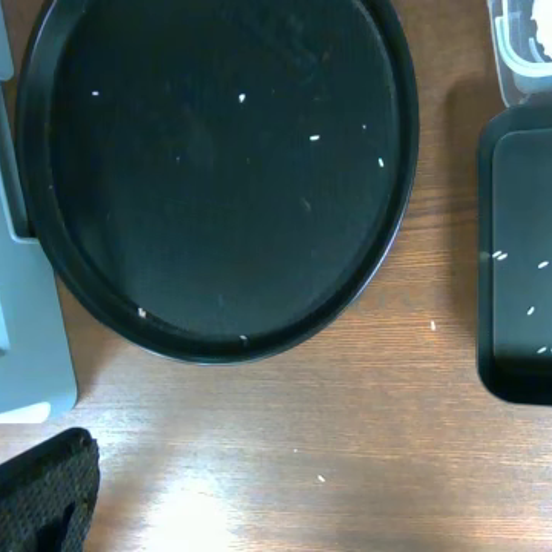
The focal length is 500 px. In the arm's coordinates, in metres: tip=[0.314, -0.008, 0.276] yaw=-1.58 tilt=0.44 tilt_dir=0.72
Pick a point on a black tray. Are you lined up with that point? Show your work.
Black tray: at (548, 212)
Going straight down, the gripper lands at: (449, 284)
Error right in the picture ≈ 0.064 m
Error up in the picture ≈ 0.053 m
Picture right, in the arm's axes = (cos(yaw), sin(yaw)) = (cos(-1.58), sin(-1.58)) = (-0.009, -1.000)
Picture up, in the arm's axes = (-sin(yaw), cos(yaw)) = (1.000, -0.009)
Move = error right × picture right + error up × picture up = 0.064 × (-0.009, -1.000) + 0.053 × (1.000, -0.009) = (0.052, -0.064) m
Goal = tip + move = (0.314, -0.008) + (0.052, -0.064) = (0.366, -0.072) m
Length of the move = √(0.052² + (-0.064)²) = 0.082 m
Lined up (within 0.02 m)? 0.082 ≥ 0.02, so no
